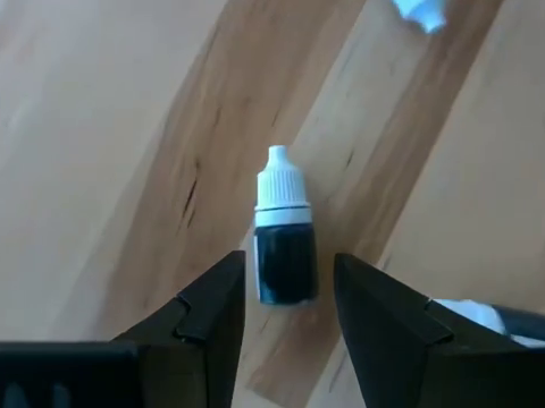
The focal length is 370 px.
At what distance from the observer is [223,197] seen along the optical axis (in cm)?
13.2

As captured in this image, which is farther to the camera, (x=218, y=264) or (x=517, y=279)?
(x=517, y=279)

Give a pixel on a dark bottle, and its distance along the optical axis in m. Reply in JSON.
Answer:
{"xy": [284, 245], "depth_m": 0.113}

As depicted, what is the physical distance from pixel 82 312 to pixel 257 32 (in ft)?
0.39

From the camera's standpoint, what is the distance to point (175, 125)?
0.434ft

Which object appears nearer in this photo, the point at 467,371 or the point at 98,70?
the point at 467,371

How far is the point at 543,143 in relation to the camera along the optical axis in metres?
0.14

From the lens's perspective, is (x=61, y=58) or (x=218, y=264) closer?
(x=218, y=264)

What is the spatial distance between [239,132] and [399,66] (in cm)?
6.3

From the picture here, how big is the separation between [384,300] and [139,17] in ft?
0.42

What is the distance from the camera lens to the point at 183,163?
0.13 m

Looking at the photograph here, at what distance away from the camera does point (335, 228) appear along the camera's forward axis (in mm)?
134

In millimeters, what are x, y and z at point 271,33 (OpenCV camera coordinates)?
(0, -62, 134)

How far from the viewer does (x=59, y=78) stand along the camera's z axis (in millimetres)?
131

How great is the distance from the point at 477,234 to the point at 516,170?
0.03 m

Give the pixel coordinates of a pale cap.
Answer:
(421, 11)

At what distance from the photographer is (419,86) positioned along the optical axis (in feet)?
0.45

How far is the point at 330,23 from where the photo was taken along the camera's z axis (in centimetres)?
13.5

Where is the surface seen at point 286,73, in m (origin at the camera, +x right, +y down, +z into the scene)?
(0.005, -0.048, 0.134)
